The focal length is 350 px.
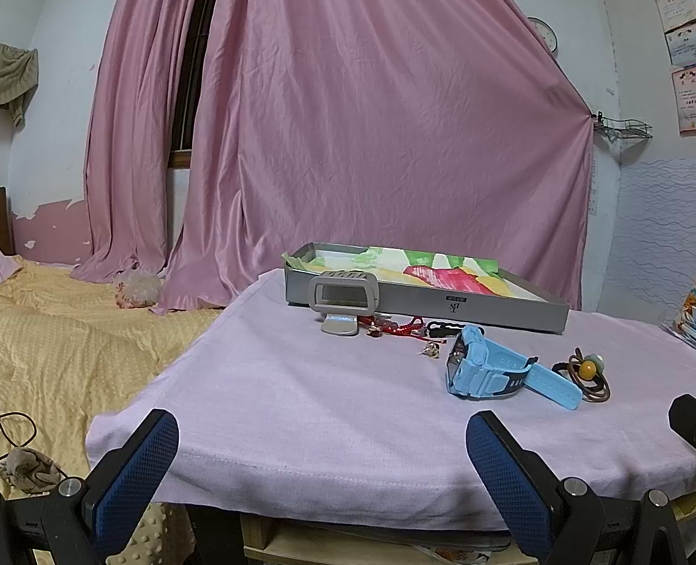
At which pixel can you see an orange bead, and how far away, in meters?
(585, 373), 0.258 meters

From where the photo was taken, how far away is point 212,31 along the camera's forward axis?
1022mm

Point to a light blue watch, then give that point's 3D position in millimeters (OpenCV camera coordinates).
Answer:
(503, 370), at (104, 56, 207)

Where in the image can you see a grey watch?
(343, 297)

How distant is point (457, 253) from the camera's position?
120.9 cm

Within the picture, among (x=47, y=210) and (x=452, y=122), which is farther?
(x=47, y=210)

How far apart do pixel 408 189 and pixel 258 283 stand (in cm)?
88.9

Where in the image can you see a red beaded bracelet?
(396, 327)

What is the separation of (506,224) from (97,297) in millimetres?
1623

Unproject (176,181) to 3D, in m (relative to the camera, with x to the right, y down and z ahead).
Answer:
(-0.739, -0.460, 1.350)

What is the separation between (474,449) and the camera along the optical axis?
0.334ft

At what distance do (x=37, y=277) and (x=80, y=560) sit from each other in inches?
78.37

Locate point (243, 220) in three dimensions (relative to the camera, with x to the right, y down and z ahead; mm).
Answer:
(-337, -207, 1092)

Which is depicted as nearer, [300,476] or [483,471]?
[483,471]

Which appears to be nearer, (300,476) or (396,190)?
(300,476)

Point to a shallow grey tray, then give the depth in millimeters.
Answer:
(430,308), 362 millimeters

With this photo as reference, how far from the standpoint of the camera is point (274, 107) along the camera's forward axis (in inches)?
43.01

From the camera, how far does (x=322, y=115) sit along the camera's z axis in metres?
1.130

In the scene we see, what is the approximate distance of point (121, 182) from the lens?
4.454ft

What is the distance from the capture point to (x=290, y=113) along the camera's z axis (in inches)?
43.55

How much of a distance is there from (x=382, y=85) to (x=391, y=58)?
0.132m

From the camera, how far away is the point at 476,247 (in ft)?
3.974
